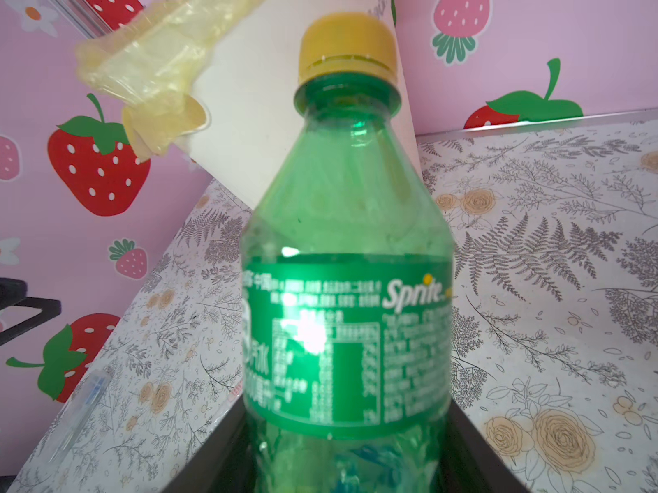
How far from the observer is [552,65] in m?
0.323

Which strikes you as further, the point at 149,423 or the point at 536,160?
the point at 149,423

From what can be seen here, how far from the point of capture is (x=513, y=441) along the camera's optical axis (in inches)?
8.80

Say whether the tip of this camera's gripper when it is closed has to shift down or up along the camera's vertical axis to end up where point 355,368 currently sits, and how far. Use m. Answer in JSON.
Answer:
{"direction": "up", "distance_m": 0.026}

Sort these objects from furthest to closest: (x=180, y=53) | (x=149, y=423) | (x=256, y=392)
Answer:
1. (x=149, y=423)
2. (x=180, y=53)
3. (x=256, y=392)

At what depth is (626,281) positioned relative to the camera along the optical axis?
235 mm

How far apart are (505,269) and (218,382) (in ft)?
1.291

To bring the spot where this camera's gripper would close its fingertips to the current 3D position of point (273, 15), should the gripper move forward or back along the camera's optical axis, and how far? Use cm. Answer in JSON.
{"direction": "forward", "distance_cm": 6.5}

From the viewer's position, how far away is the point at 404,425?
0.057 metres

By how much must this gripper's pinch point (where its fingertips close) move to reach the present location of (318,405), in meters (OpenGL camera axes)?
(-0.007, 0.019, 0.040)

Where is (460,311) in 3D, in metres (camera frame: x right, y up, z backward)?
(0.142, -0.066, -0.291)

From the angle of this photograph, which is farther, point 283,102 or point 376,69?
point 283,102

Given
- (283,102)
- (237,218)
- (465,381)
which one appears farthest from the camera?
(237,218)

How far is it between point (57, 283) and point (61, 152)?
9.28 inches

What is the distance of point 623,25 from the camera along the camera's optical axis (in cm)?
27.0

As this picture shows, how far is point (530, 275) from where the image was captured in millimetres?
275

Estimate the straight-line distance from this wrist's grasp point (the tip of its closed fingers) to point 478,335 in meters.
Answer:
0.232

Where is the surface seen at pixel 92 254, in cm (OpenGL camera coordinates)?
(-49.0, -1.5, -61.0)

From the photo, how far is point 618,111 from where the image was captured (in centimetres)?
32.8

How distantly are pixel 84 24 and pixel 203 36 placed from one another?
2.055ft

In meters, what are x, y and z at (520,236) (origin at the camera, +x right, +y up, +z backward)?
(0.216, 0.010, -0.299)

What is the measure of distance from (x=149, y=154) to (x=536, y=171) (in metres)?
0.431

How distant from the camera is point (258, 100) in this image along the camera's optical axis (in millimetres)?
192

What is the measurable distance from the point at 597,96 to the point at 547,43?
95mm

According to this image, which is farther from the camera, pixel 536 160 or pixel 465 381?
pixel 536 160

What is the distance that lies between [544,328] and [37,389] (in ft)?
2.744

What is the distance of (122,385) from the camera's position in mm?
493
